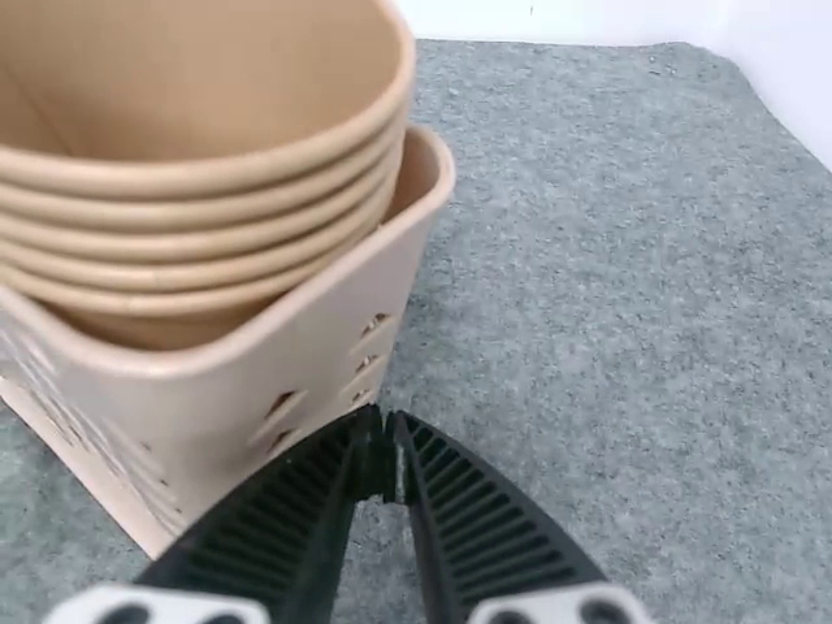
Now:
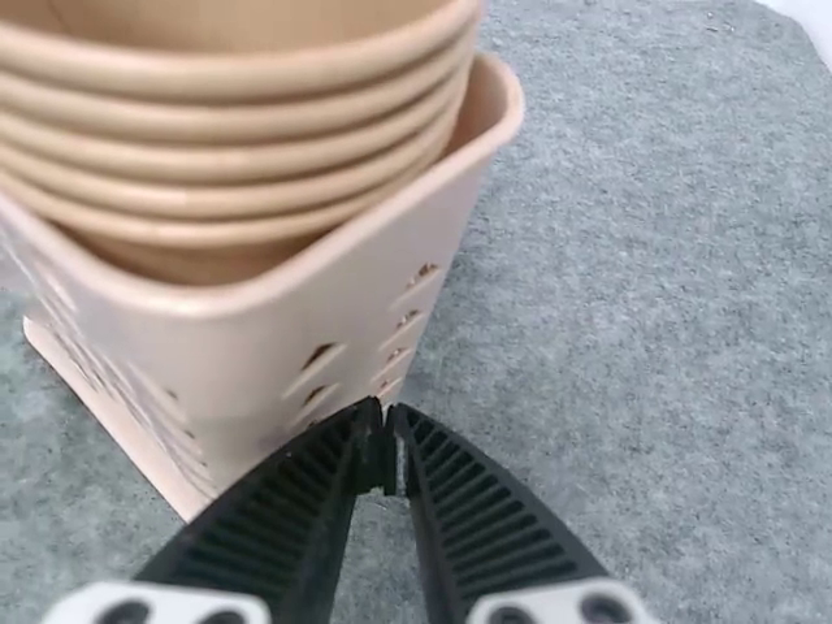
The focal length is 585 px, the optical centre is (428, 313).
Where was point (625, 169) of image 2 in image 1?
[580, 207]
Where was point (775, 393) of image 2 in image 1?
[730, 413]
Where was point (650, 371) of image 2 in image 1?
[612, 398]
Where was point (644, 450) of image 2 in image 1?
[608, 475]
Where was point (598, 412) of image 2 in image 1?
[564, 440]
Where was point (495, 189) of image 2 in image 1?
[457, 230]
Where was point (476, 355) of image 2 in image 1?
[444, 391]
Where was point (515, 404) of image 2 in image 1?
[483, 437]
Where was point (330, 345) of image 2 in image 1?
[292, 392]
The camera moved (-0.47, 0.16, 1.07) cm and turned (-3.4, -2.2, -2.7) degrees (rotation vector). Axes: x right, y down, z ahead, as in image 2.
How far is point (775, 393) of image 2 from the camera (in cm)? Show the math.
Same point in image 1: (730, 413)
Lens distortion: small
With the camera's turn undone = (730, 413) rotated by (3.4, 2.2, 2.7) degrees = (752, 394)
Parallax in x = 752 - 775 = -23 px
Pixels from centre = 752 - 428 = 324 px
Depth = (focal length * move right - pixels from centre * move ahead) / parallax = (585 * (-0.47) - 324 * 1.07) / (-23) = (-274.95 - 346.68) / (-23) = -621.63 / (-23) = 27.0 cm
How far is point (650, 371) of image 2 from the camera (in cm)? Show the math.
Same point in image 1: (612, 398)
Lens distortion: small
With the camera's turn undone = (612, 398) rotated by (3.4, 2.2, 2.7) degrees = (632, 373)
Parallax in x = 632 - 650 = -18 px
Pixels from centre = 632 - 428 = 204 px
Depth = (focal length * move right - pixels from centre * move ahead) / parallax = (585 * (-0.47) - 204 * 1.07) / (-18) = (-274.95 - 218.28) / (-18) = -493.23 / (-18) = 27.4 cm
